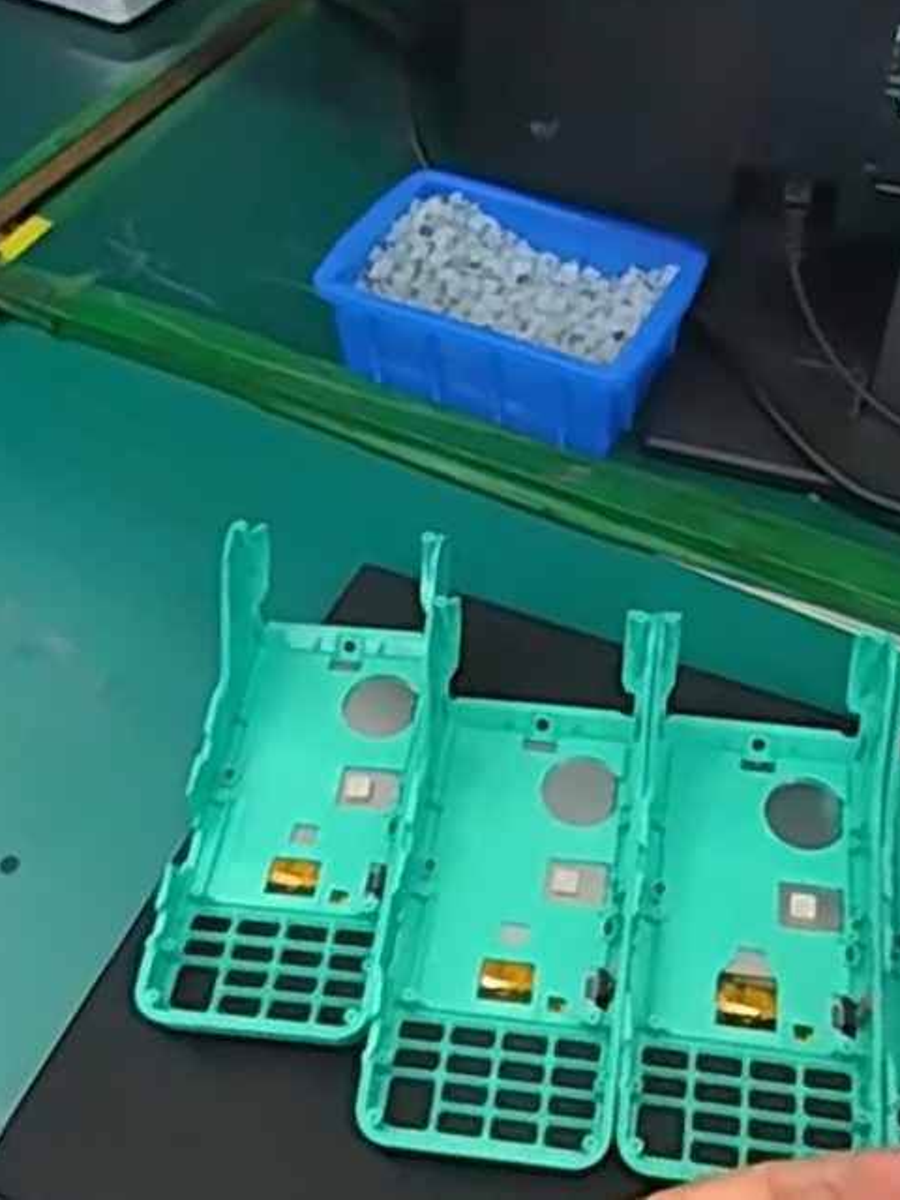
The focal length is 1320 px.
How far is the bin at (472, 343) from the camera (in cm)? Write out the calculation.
Opposite edges: (332, 246), (666, 361)
Real size ≈ 15.6 cm
Apparent size = √((666 - 332)² + (361 - 246)²) = 353 px
Distance from the camera = focal length · real size / apparent size = 1320 · 15.6 / 353 = 58.3 cm
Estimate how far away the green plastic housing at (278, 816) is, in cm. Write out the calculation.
Opposite edges: (262, 524), (160, 1026)
Real size ≈ 16.9 cm
Apparent size = √((262 - 160)² + (1026 - 524)²) = 512 px
Distance from the camera = focal length · real size / apparent size = 1320 · 16.9 / 512 = 43.6 cm
